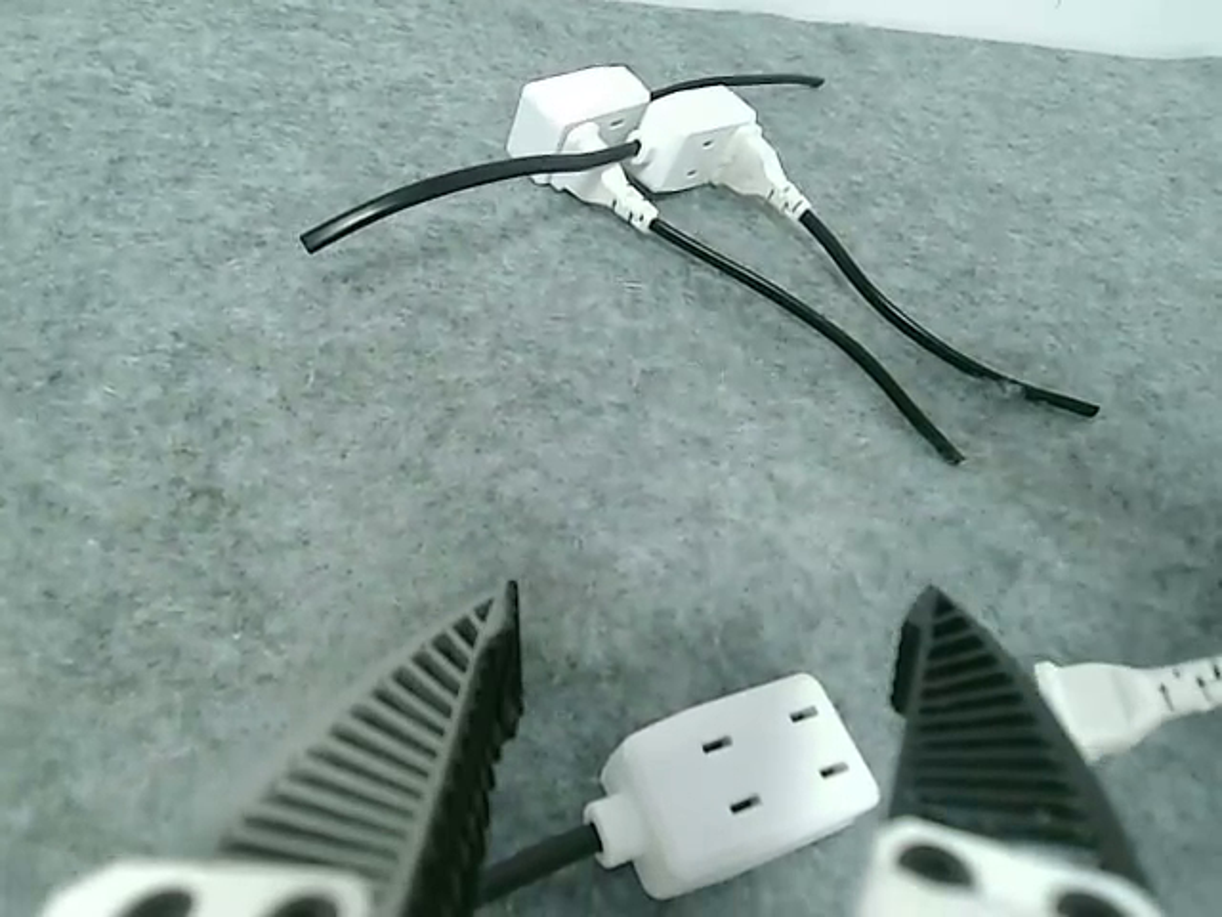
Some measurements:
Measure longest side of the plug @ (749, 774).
5.6 cm
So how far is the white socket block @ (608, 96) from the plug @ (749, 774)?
23.1 cm
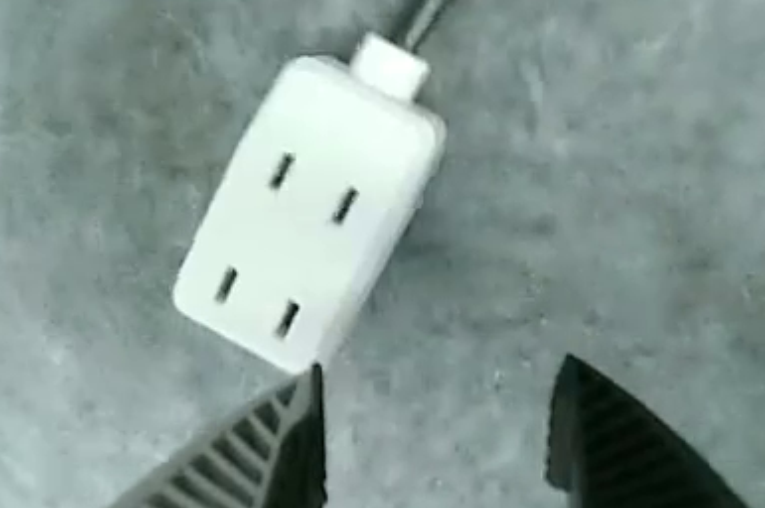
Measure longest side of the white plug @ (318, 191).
6.1 cm
